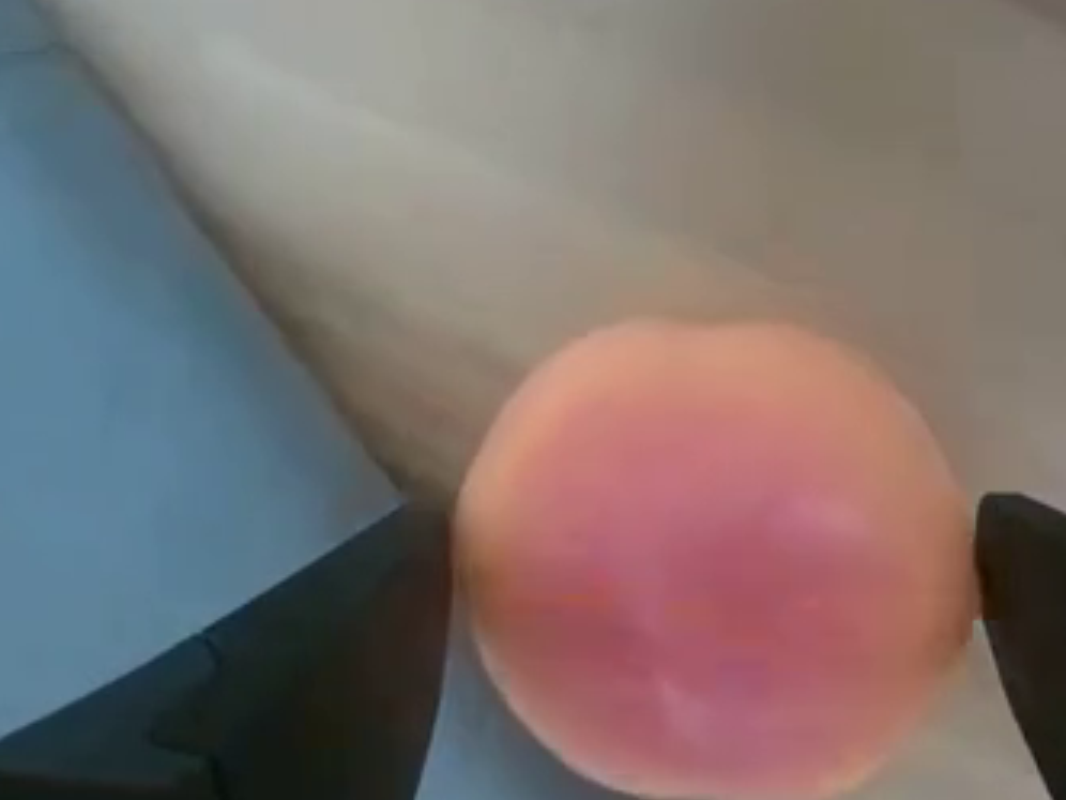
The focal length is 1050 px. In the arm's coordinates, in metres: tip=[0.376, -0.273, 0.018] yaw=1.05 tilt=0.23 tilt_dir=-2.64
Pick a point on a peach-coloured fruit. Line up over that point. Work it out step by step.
Peach-coloured fruit: at (707, 554)
Spot straight below the gripper: (717, 530)
Offset right in the picture ≈ 0.000 m
Offset up in the picture ≈ 0.001 m
Picture right, in the arm's axes = (cos(yaw), sin(yaw)) = (cos(1.05), sin(1.05)) = (0.498, 0.867)
Picture up, in the arm's axes = (-sin(yaw), cos(yaw)) = (-0.867, 0.498)
Move = offset right * picture right + offset up * picture up = 0.000 * (0.498, 0.867) + 0.001 * (-0.867, 0.498) = (-0.001, 0.000) m
New position = tip + move = (0.376, -0.273) + (-0.001, 0.000) = (0.375, -0.273) m
Distance to move = sqrt((-0.001)^2 + 0.000^2) = 0.001 m
Lined up before moving (within 0.02 m)? 0.001 < 0.02, so yes
